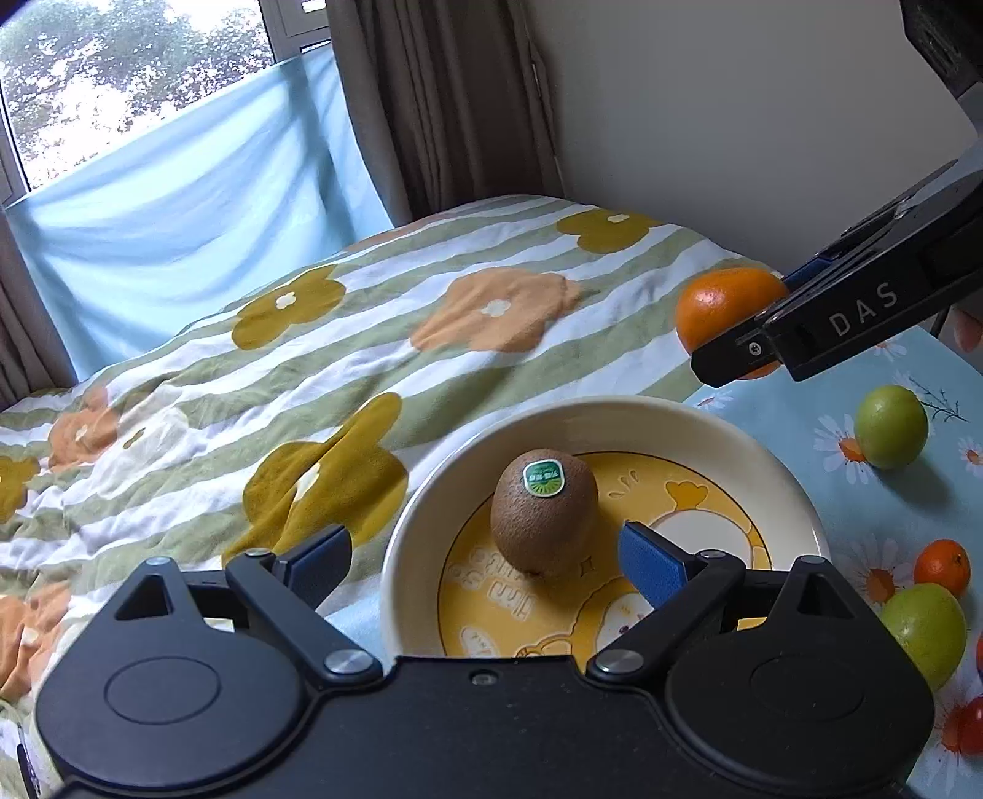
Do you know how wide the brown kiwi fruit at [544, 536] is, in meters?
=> 0.048 m
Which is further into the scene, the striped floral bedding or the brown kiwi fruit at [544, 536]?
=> The striped floral bedding
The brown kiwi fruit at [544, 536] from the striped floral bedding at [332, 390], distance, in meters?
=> 0.551 m
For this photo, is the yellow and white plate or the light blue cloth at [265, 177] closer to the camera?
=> The yellow and white plate
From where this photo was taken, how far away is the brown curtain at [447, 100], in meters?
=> 1.074 m
